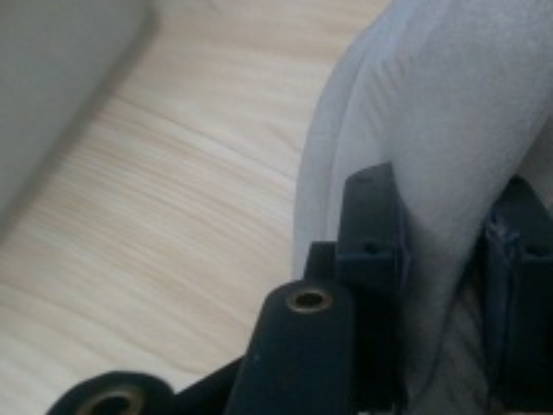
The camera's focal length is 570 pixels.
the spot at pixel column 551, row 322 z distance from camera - 0.071 metres.
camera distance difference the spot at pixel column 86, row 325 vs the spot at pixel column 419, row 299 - 0.138 metres.
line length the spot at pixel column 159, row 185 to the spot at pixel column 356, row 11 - 0.117 metres.
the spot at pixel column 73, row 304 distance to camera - 0.236 metres.
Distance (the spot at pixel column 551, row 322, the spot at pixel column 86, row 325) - 0.192 metres.
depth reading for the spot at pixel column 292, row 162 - 0.227 metres.
